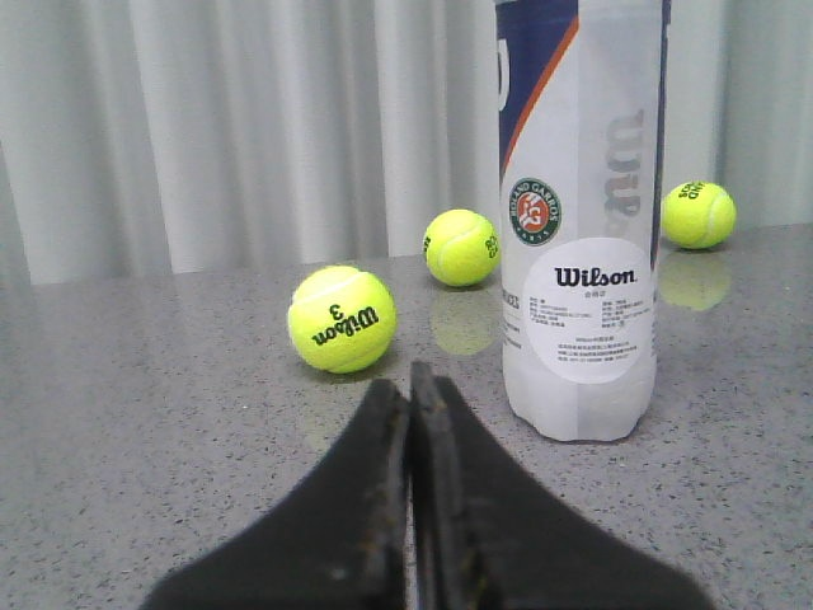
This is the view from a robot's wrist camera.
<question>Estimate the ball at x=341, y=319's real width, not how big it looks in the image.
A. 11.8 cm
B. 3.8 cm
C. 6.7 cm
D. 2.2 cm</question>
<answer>C.</answer>
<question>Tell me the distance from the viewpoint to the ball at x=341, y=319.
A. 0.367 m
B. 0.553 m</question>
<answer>A.</answer>
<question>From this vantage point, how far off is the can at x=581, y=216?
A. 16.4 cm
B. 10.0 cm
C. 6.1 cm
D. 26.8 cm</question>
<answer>D.</answer>
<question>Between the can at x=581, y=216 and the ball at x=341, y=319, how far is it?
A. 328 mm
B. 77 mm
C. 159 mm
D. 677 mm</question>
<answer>C.</answer>
